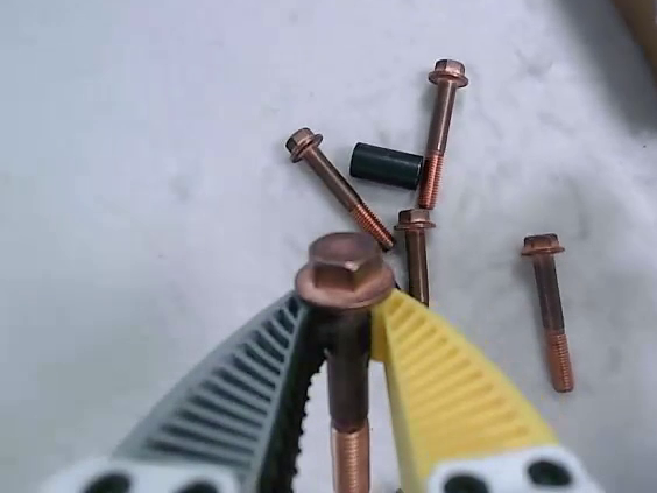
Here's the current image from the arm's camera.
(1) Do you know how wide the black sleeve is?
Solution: approximately 1.7 centimetres
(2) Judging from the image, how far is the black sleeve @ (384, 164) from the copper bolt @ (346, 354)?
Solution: approximately 15.4 centimetres
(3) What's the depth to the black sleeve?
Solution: approximately 26.0 centimetres
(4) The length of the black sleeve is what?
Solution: approximately 3.6 centimetres
